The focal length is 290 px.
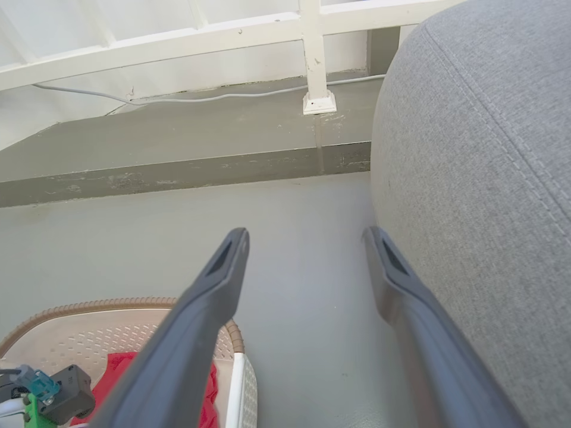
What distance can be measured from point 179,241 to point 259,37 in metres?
0.403

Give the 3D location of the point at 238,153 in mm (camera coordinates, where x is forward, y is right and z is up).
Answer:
(577, -93, 120)

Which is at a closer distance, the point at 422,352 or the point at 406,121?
the point at 422,352

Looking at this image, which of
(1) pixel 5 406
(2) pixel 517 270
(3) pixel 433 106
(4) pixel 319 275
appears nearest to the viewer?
(2) pixel 517 270

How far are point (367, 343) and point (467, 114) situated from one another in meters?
0.313

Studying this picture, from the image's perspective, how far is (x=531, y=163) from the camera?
12.8 centimetres

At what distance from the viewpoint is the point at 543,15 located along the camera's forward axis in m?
0.178

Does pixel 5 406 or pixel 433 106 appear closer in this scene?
pixel 433 106

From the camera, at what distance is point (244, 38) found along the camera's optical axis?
0.530 meters

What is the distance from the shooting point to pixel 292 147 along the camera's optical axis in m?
0.558

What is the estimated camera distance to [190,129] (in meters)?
0.665

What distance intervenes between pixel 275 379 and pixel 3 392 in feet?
0.883

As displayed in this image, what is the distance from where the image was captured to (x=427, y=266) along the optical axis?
7.14 inches

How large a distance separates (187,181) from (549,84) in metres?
0.594

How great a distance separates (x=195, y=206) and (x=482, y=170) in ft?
1.754

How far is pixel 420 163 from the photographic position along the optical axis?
0.662ft

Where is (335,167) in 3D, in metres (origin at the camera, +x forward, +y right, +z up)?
(0.580, 0.101, 0.093)

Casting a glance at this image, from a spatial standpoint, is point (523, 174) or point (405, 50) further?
point (405, 50)

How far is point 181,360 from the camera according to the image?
64 millimetres

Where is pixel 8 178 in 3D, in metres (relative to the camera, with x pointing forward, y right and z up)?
(0.663, -0.636, 0.083)

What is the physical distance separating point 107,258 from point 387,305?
1.958ft

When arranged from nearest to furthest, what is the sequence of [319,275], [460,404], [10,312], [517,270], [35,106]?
1. [460,404]
2. [517,270]
3. [319,275]
4. [10,312]
5. [35,106]

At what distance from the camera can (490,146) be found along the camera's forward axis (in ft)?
0.489
